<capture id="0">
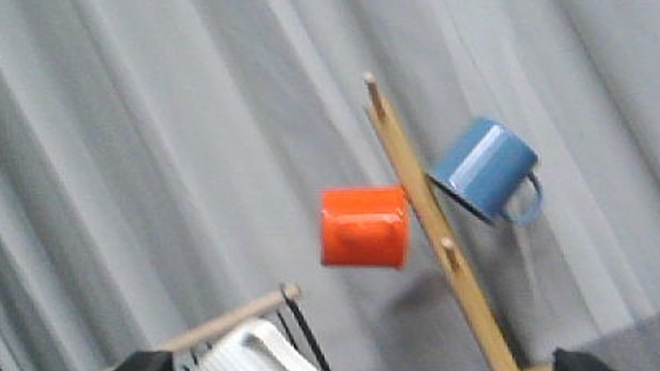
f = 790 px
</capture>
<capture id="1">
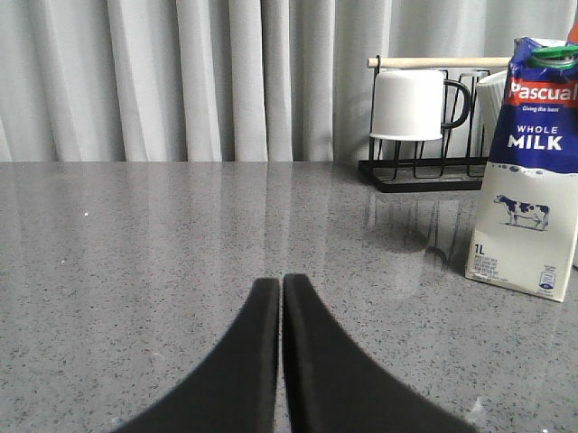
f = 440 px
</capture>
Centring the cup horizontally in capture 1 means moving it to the left.
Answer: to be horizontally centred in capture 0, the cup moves left.
